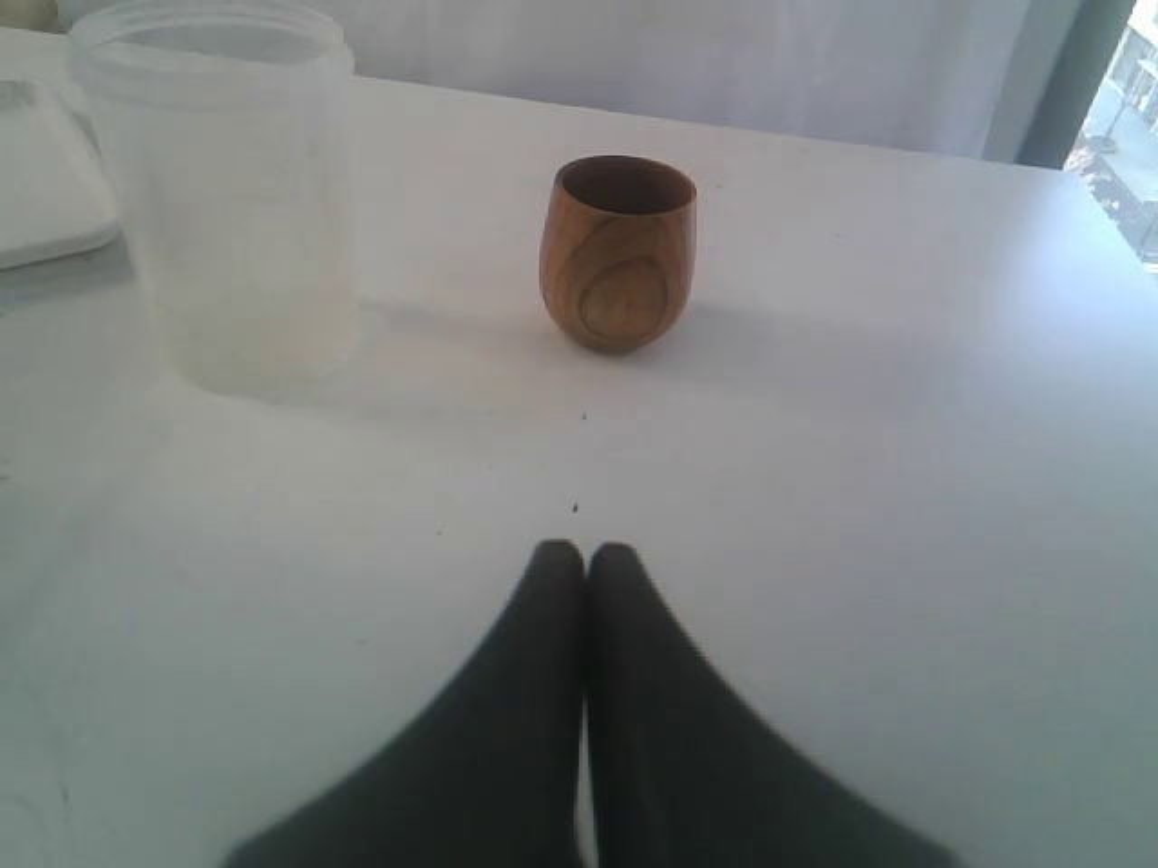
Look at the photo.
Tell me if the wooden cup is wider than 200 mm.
no

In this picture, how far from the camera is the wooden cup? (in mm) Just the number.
388

